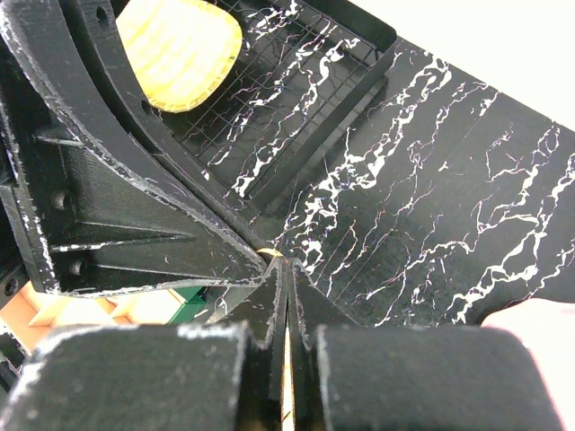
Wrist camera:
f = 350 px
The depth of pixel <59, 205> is 12 cm.
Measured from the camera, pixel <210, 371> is 4 cm away.
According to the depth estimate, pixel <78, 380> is 3 cm from the camera.
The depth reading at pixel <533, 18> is 39 cm.
